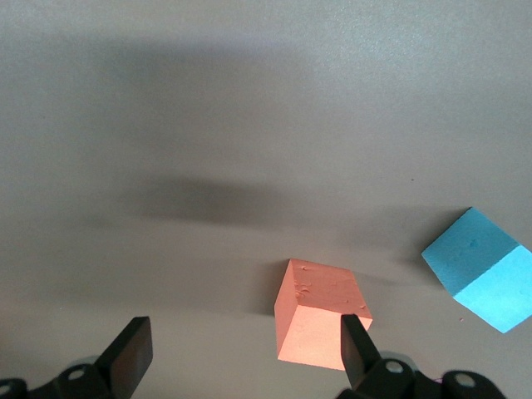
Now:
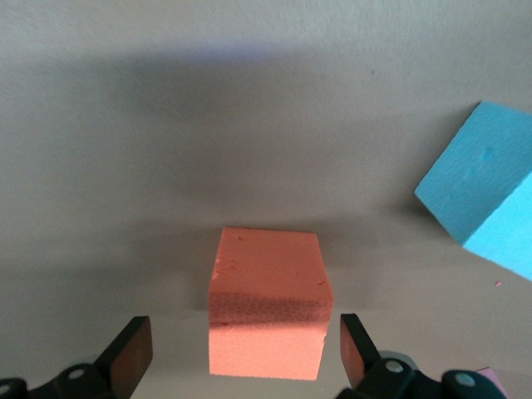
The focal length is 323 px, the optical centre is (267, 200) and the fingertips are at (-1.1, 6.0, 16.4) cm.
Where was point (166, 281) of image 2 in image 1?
[235, 290]
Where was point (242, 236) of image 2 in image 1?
[305, 267]
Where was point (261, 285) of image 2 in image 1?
[327, 305]
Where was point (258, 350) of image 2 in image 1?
[316, 346]
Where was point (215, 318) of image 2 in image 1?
[296, 322]
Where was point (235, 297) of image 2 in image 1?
[312, 310]
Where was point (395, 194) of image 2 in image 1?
[407, 252]
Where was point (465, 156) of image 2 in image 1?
[458, 240]
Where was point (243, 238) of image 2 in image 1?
[306, 269]
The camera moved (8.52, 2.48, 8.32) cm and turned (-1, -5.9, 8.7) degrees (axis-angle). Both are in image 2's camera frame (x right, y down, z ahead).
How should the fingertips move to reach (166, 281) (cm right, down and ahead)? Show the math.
In image 1: (235, 290)
Lens distortion: small
Corrected for the turn = (235, 290) rotated by (1, 5.9, -8.7) degrees = (282, 285)
Disparity in x = 282 - 166 = 116 px
Pixels from centre = 282 - 267 = 15 px
Depth = (focal length × move right - pixels from centre × move ahead) / disparity = (323 × 8.52 - 15 × 8.32) / 116 = (2751.96 - 124.8) / 116 = 2627.16 / 116 = 22.6 cm
Right of the camera = (x - centre x) × depth / focal length = (166 - 267) × 22.6 / 323 = -7.1 cm
Down from the camera = (y - centre y) × depth / focal length = (281 - 200) × 22.6 / 323 = 5.7 cm
From the fingertips = (right, down, depth) - fingertips = (-7.1, 5.7, 22.6) - (-1.1, 6.0, 16.4) = (-6.0, -0.3, 6.2) cm
Between the fingers? no
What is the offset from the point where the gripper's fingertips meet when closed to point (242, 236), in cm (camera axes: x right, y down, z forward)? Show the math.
In image 1: (305, 267)
Lens distortion: small
Corrected for the turn = (305, 267) rotated by (1, 5.9, -8.7) degrees = (348, 253)
Disparity in x = 348 - 242 = 106 px
Pixels from centre = 348 - 267 = 81 px
Depth = (focal length × move right - pixels from centre × move ahead) / disparity = (323 × 8.52 - 81 × 8.32) / 106 = (2751.96 - 673.92) / 106 = 2078.04 / 106 = 19.6 cm
Right of the camera = (x - centre x) × depth / focal length = (242 - 267) × 19.6 / 323 = -1.5 cm
Down from the camera = (y - centre y) × depth / focal length = (236 - 200) × 19.6 / 323 = 2.2 cm
From the fingertips = (right, down, depth) - fingertips = (-1.5, 2.2, 19.6) - (-1.1, 6.0, 16.4) = (-0.4, -3.8, 3.2) cm
Between the fingers? no
